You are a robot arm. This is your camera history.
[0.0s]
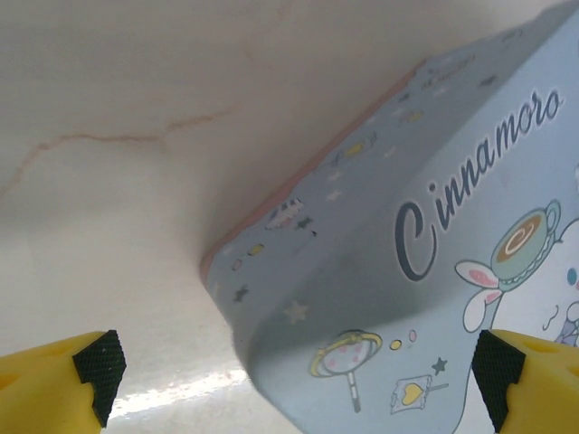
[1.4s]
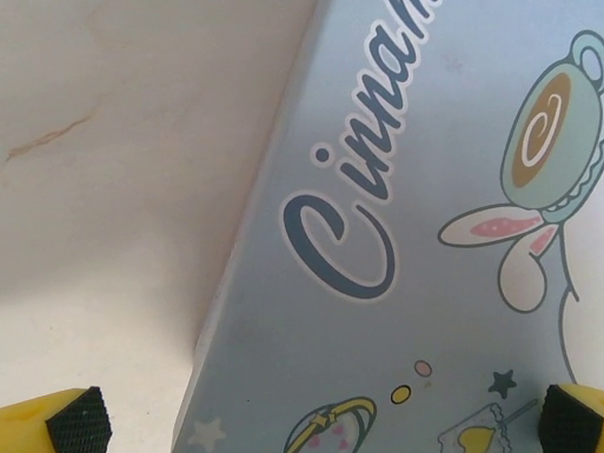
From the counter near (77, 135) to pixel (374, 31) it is 10 cm.
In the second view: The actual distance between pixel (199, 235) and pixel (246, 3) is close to 8 cm.
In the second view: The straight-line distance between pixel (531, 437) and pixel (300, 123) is 10 cm.
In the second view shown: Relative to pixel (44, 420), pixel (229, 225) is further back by 7 cm.
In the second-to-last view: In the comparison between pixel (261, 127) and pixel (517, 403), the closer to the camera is pixel (517, 403).
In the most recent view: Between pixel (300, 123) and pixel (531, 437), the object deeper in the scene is pixel (300, 123).
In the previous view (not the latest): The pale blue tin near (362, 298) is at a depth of 9 cm.
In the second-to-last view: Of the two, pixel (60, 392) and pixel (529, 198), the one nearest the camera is pixel (60, 392).
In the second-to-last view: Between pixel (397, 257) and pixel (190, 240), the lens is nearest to pixel (397, 257).
